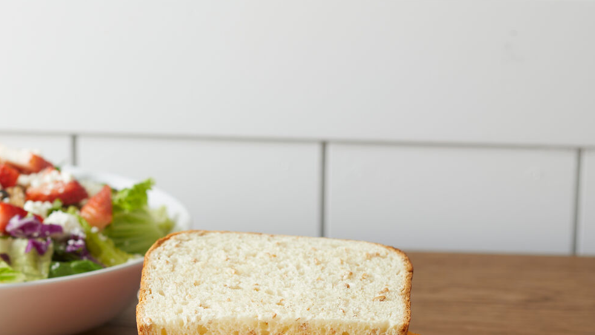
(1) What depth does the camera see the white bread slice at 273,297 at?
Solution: 0.550 m
